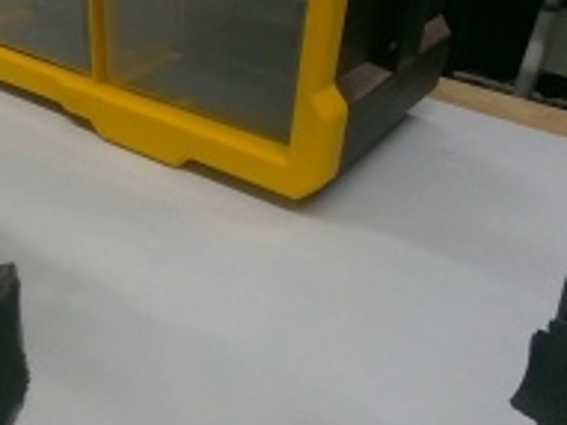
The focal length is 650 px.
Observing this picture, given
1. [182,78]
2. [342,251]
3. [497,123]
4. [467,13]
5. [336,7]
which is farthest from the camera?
[467,13]

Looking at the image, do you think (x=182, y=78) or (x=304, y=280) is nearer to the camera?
(x=304, y=280)

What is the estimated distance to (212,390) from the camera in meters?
0.20

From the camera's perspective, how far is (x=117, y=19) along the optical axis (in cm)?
31.1

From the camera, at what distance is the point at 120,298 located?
0.771ft

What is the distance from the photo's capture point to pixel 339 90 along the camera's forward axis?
27.8 centimetres

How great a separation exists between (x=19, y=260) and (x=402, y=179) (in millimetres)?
187

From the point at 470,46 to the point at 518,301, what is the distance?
59.10 inches

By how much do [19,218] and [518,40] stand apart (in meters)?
1.54

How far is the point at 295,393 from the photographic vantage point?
207mm

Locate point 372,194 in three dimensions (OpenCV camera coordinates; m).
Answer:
(0.041, -0.008, 0.316)

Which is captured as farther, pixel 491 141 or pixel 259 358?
pixel 491 141

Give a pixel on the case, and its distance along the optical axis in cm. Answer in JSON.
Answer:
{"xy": [185, 31], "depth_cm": 29.4}

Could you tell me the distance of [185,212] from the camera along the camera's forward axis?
11.26 inches

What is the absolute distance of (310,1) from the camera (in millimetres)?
249

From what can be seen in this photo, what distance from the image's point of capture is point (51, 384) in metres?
0.20

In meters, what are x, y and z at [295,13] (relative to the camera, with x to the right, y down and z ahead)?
(0.004, -0.077, 0.262)
